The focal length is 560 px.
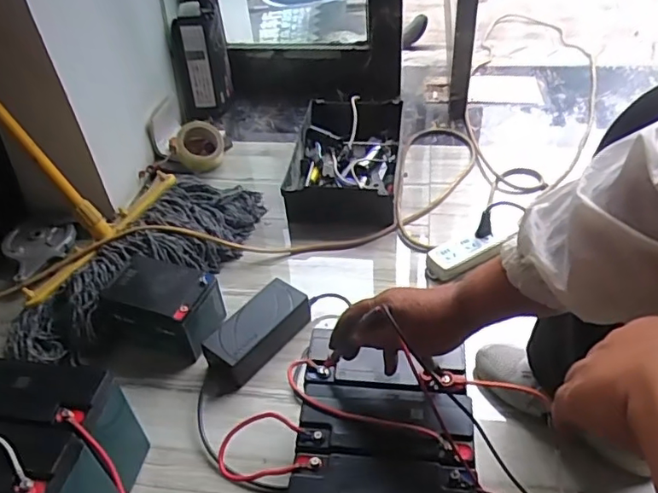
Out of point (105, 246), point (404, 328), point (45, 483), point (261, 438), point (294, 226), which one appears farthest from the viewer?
point (294, 226)

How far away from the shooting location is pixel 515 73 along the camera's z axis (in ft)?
5.007

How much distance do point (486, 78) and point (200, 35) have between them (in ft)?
2.433

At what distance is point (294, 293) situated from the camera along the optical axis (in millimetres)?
864

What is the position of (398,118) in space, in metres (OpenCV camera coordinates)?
(0.157, -0.288, 1.247)

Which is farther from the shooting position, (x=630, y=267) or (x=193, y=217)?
(x=193, y=217)

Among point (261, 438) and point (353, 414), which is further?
point (261, 438)

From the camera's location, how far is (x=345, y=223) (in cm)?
105.2

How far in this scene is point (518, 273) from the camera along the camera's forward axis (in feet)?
1.404

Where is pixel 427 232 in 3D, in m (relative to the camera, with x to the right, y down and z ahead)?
(0.180, -0.026, 1.021)

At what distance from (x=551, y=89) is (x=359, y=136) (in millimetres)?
598

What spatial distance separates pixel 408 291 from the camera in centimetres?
51.6

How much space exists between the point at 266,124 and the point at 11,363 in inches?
35.26

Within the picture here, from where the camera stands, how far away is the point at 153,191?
1053 millimetres

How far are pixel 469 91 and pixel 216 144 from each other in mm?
640

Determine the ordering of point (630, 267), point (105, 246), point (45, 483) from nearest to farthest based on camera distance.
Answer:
1. point (630, 267)
2. point (45, 483)
3. point (105, 246)

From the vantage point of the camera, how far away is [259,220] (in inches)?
42.84

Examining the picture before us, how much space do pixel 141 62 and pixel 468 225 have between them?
0.797 metres

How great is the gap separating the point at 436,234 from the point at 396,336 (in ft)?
1.779

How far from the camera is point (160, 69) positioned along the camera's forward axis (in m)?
1.270

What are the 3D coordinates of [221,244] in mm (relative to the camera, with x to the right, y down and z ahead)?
(-191, -4, 987)

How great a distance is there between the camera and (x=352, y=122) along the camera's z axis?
124.1 centimetres

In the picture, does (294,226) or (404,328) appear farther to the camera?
(294,226)
